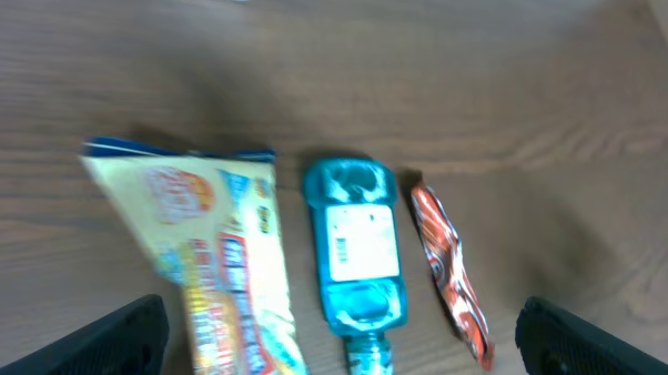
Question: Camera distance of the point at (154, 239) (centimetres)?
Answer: 18.9 cm.

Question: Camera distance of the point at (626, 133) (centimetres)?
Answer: 51.8 cm.

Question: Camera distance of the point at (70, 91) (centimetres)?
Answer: 26.6 cm.

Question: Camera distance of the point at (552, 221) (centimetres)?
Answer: 40.9 cm.

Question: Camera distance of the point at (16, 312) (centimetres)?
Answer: 22.1 cm.

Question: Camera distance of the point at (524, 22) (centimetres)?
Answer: 49.9 cm.

